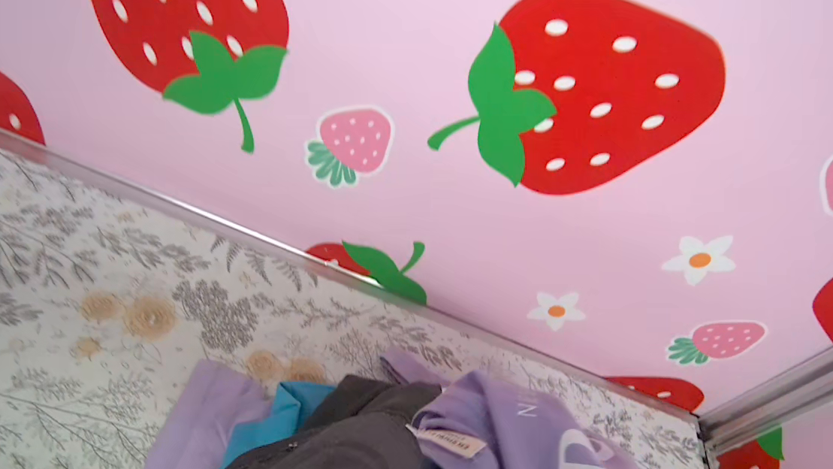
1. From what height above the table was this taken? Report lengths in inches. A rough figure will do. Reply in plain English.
It's 17 in up.
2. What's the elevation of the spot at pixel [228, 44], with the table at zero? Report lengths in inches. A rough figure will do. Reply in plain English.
Its height is 7 in.
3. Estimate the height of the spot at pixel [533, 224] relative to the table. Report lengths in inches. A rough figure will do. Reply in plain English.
It's 6 in up.
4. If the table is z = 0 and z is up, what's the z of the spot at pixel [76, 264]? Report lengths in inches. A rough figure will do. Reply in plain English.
It's 0 in up.
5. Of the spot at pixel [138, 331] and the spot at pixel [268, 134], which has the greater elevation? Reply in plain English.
The spot at pixel [268, 134] is higher.
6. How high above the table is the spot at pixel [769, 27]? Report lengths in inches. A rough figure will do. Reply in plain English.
It's 14 in up.
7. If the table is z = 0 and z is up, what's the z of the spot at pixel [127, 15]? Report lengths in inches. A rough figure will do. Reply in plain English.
It's 7 in up.
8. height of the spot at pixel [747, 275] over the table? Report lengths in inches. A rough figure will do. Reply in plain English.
It's 8 in up.
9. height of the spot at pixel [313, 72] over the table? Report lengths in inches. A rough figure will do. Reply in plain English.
Its height is 7 in.
